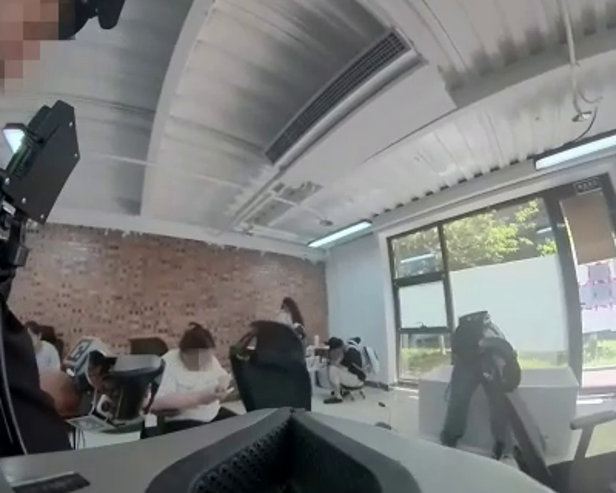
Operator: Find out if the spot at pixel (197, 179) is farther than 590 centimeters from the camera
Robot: no
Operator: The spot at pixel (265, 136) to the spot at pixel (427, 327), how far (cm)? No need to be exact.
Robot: 475 centimeters
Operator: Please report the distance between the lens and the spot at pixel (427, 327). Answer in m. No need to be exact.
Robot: 4.59 meters
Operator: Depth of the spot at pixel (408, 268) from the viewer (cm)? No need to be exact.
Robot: 527 centimeters
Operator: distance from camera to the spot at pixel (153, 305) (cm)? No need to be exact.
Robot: 358 centimeters
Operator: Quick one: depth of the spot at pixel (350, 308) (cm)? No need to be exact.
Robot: 583 centimeters
